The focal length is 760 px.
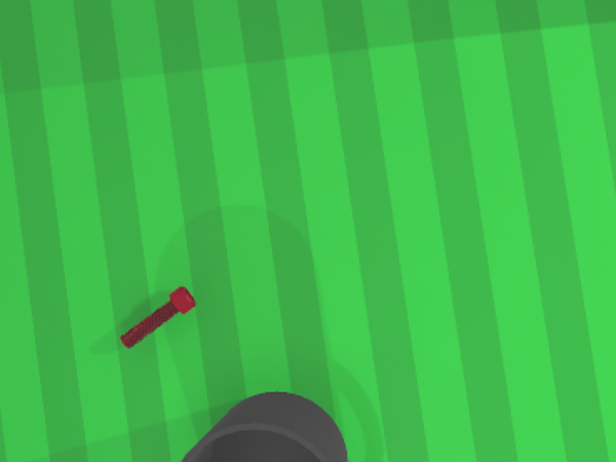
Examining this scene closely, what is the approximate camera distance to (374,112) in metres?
0.47

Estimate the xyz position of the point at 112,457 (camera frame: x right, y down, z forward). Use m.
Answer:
(-0.121, 0.141, 0.461)

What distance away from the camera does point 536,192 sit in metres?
0.46

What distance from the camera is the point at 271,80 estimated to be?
0.47 meters

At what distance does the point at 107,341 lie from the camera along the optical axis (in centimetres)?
46.7

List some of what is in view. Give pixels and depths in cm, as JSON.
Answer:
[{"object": "bolt", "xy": [161, 316], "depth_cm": 45.5}]

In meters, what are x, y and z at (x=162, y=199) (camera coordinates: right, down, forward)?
(-0.091, -0.020, 0.472)

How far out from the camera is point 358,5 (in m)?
0.47

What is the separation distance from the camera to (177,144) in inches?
18.65

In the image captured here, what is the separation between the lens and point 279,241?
466 millimetres

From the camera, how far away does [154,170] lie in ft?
1.55

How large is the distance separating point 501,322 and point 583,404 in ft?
0.22
